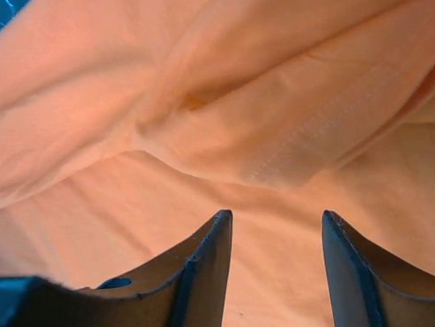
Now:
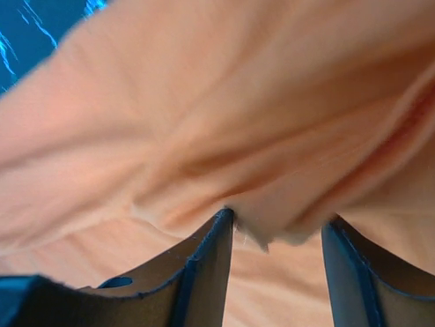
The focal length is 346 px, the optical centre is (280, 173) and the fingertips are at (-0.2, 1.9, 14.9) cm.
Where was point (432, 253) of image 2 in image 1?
[424, 168]
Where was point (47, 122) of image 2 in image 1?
[46, 55]
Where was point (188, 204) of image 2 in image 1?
[190, 138]
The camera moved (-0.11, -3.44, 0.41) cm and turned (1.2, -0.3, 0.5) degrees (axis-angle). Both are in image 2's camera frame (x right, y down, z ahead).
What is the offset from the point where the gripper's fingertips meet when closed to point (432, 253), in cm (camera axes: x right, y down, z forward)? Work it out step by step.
In image 1: (424, 168)
Lens distortion: small
With the camera's turn undone = (424, 168) rotated by (-1.2, 0.3, -0.5) degrees = (426, 174)
Disparity in y = 174 − 253 = -79 px
Pixels from centre = 174 − 173 = 1 px
Depth = (focal length × move down − pixels from centre × move ahead) / disparity = (346 × (-3.44) − 1 × 0.41) / (-79) = (-1190.24 − 0.41) / (-79) = -1190.65 / (-79) = 15.1 cm
Right of the camera = (x − centre x) × depth / focal length = (432 − 280) × 15.1 / 346 = 6.6 cm
Down from the camera = (y − centre y) × depth / focal length = (253 − 173) × 15.1 / 346 = 3.5 cm
Offset = (right, down, depth) − fingertips = (6.6, 3.5, 15.1) − (-0.2, 1.9, 14.9) = (6.8, 1.6, 0.2) cm
Between the fingers? no
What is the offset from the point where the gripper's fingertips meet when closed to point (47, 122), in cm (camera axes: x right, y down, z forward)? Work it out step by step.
In image 1: (46, 55)
Lens distortion: small
With the camera's turn undone = (46, 55) rotated by (-1.2, 0.3, -0.5) degrees = (49, 65)
Disparity in y = 65 − 122 = -57 px
Pixels from centre = 65 − 173 = -108 px
Depth = (focal length × move down − pixels from centre × move ahead) / disparity = (346 × (-3.44) − (-108) × 0.41) / (-57) = (-1190.24 − (-44.28)) / (-57) = -1145.96 / (-57) = 20.1 cm
Right of the camera ≈ -13.7 cm
Down from the camera ≈ -3.0 cm
Offset = (right, down, depth) − fingertips = (-13.7, -3.0, 20.1) − (-0.2, 1.9, 14.9) = (-13.5, -4.9, 5.2) cm
Between the fingers? no
